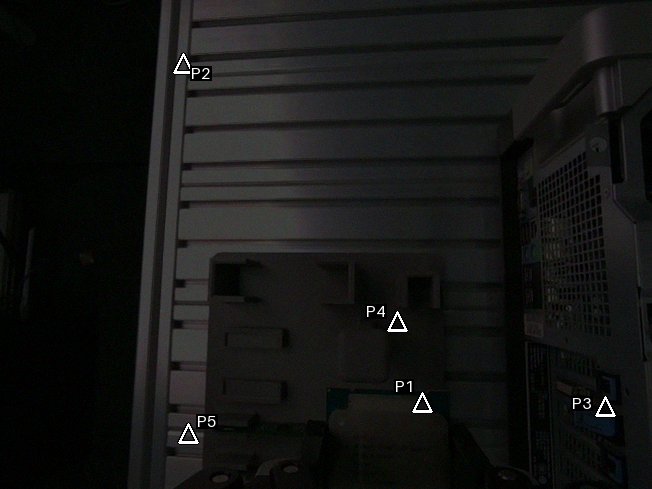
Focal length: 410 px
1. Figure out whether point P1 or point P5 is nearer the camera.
Point P1.
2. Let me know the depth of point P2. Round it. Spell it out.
Seventeen inches.
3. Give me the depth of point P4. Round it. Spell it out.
Fourteen inches.
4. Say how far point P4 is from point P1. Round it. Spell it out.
Eight inches.
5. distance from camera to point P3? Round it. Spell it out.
Nine inches.
